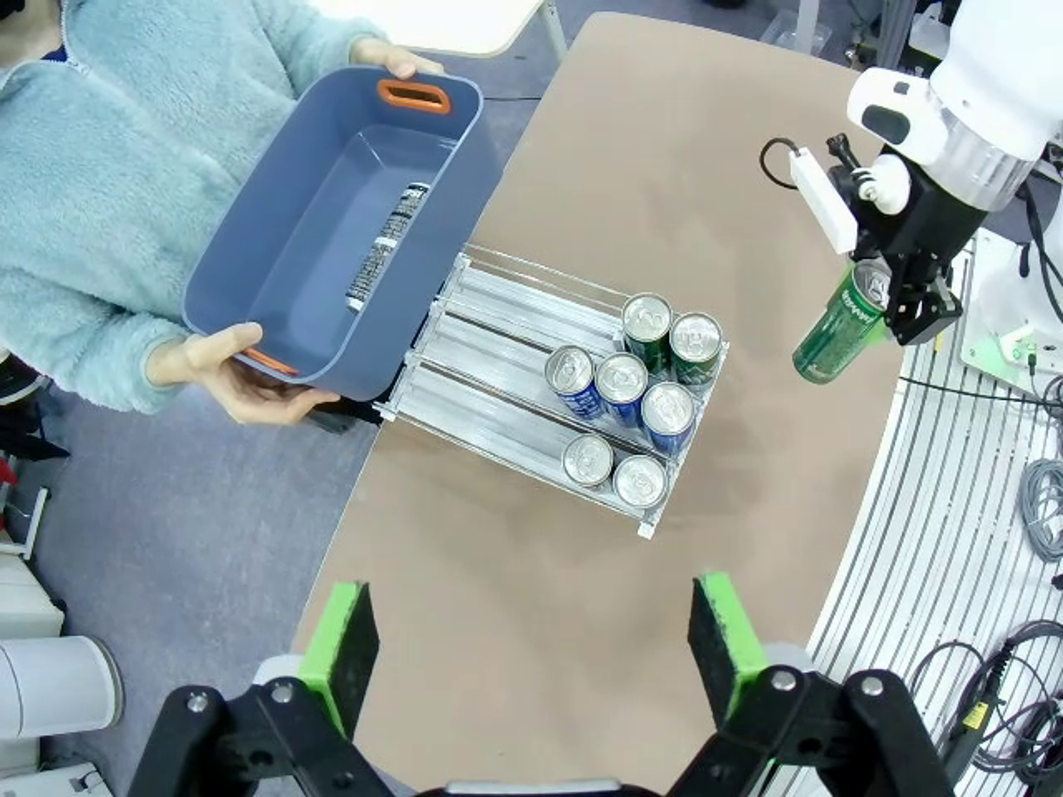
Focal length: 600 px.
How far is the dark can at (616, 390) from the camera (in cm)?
56.2
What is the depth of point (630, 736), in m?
0.621
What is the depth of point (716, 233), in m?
0.731
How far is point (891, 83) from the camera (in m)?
0.294
